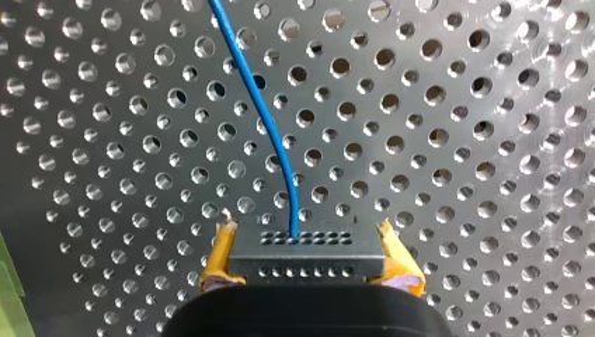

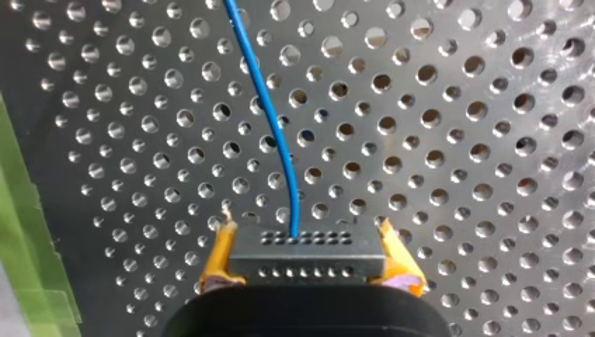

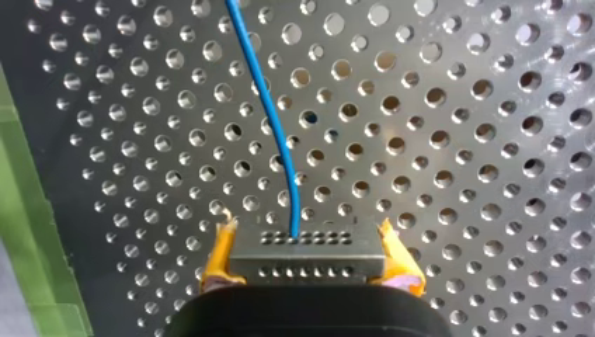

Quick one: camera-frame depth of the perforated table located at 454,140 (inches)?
The camera is 7.9 inches from the perforated table located at 454,140.
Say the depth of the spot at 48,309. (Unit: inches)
11.0 inches from the camera.
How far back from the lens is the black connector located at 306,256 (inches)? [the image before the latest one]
The camera is 4.3 inches from the black connector located at 306,256.
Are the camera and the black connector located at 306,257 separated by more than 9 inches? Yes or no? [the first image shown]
No.
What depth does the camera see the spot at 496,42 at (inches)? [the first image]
It's about 7.3 inches away.
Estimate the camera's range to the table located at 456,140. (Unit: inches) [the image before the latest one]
Its depth is about 7.9 inches.
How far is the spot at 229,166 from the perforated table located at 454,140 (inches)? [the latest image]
That's roughly 4.5 inches.
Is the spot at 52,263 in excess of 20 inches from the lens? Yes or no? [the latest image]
No.
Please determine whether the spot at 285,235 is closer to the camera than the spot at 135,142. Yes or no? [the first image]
Yes.
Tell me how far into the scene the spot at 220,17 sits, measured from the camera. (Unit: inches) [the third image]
Close to 7.9 inches.
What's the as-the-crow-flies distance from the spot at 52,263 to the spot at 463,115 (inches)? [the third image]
My estimate is 10.1 inches.
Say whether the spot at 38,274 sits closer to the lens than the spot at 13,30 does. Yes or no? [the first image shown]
No.
